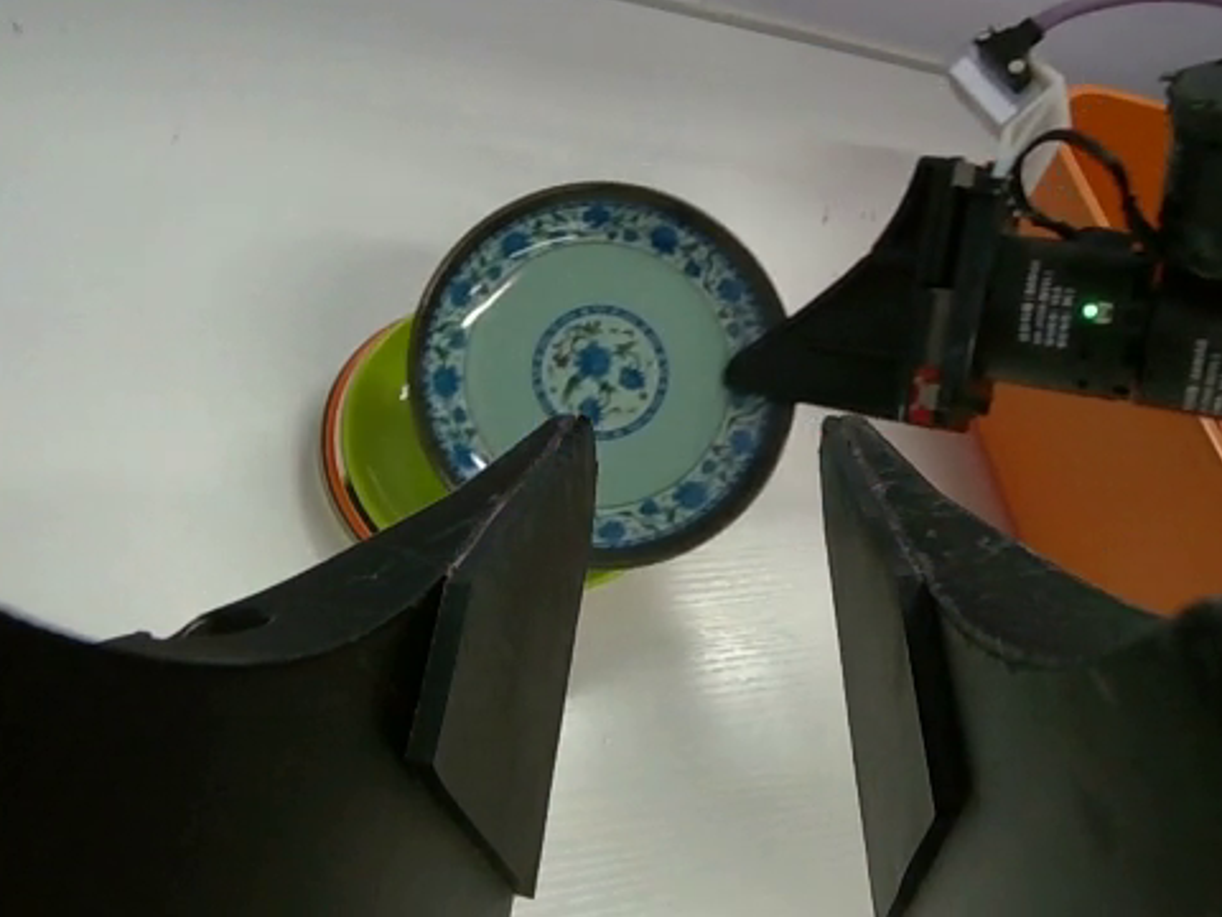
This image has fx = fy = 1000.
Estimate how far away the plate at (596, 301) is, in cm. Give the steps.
True span ≈ 14.7 cm
Edges: (439, 272), (777, 455)
Apparent span = √((777 - 439)² + (455 - 272)²) = 384 px
Distance from the camera = focal length · true span / apparent span = 1000 · 14.7 / 384 = 38.3 cm
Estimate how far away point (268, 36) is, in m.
0.54
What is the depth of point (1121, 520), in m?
0.49
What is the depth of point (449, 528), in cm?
9.7
